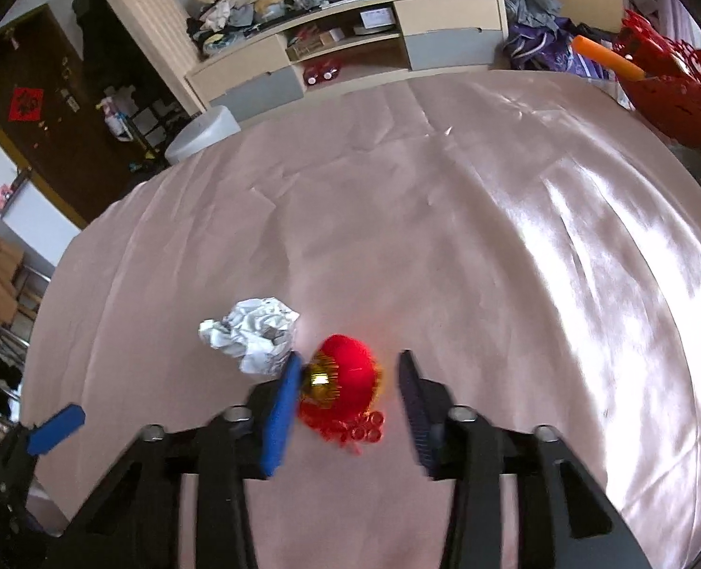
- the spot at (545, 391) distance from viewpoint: 0.103 m
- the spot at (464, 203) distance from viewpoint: 0.168 m
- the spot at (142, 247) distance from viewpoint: 0.268 m
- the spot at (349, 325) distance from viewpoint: 0.150 m
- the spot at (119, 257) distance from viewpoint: 0.282 m
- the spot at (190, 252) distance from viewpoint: 0.228 m
